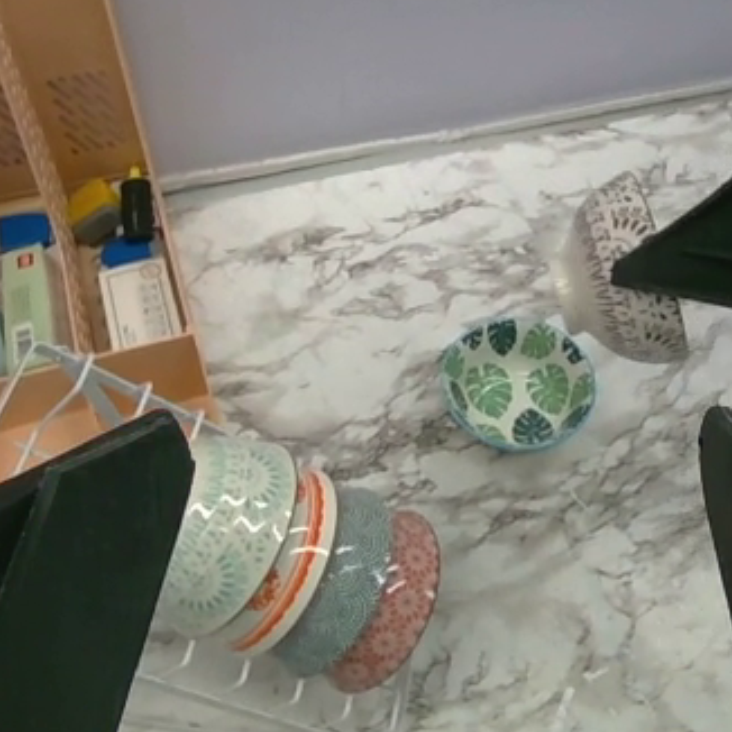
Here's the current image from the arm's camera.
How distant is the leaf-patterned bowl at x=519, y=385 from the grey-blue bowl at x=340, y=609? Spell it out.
Thirty centimetres.
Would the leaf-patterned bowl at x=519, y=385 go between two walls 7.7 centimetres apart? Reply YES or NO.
NO.
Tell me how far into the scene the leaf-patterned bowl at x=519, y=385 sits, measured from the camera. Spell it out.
Seventy-four centimetres.
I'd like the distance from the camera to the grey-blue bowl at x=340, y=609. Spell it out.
Forty-nine centimetres.
